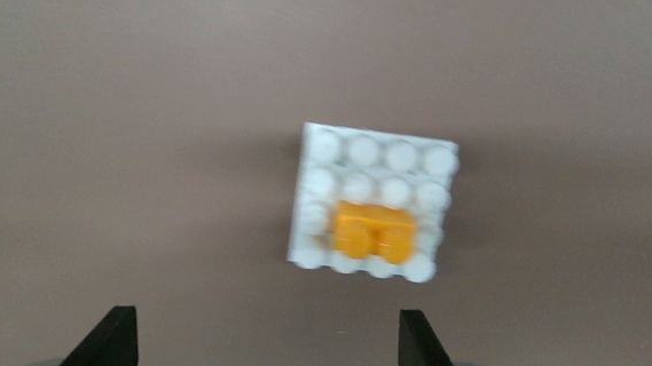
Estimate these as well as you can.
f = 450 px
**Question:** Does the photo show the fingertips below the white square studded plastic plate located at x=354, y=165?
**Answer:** Yes.

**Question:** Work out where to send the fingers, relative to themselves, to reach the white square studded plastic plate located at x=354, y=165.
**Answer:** Right by 5.8 cm / up by 3.1 cm / forward by 21.4 cm.

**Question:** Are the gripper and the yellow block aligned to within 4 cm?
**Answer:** No.

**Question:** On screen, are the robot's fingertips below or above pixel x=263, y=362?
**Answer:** Above.

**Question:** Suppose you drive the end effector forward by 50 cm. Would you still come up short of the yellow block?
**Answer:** No.

